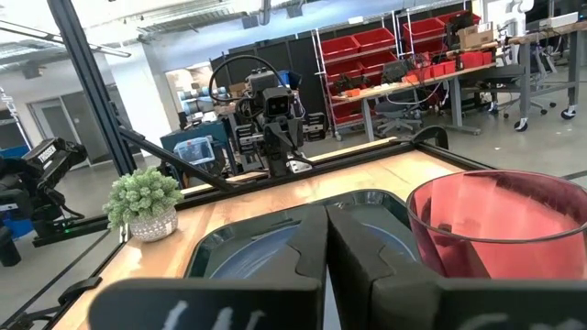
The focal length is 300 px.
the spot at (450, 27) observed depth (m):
3.61
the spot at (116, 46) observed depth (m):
4.52
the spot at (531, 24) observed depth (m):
3.02
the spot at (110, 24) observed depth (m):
4.42
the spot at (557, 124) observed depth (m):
3.00
